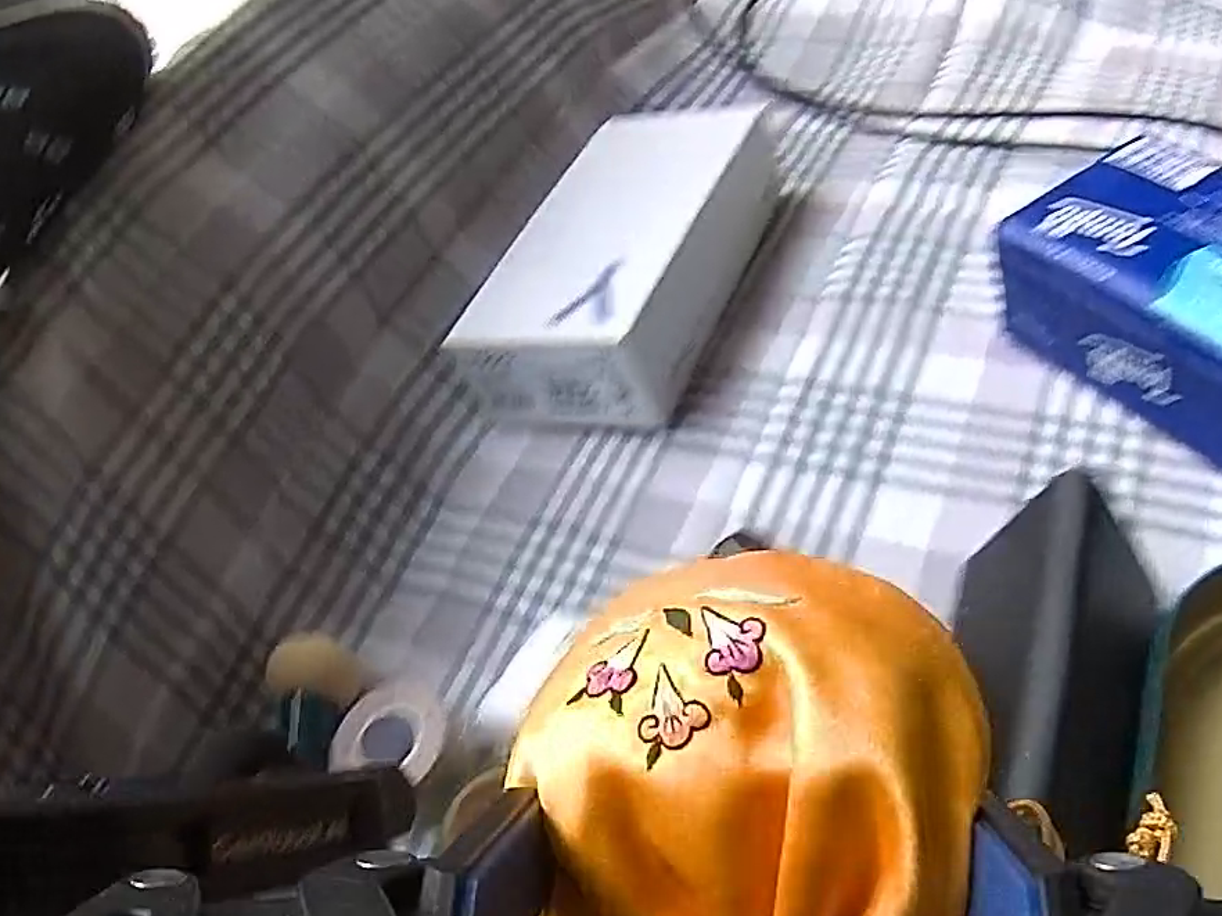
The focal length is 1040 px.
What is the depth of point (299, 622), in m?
0.40
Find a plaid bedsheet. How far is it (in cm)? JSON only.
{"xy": [198, 439], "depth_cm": 36.7}
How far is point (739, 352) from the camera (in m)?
0.45
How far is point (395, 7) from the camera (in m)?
0.45
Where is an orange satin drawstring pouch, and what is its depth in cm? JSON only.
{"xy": [753, 753], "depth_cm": 11.8}
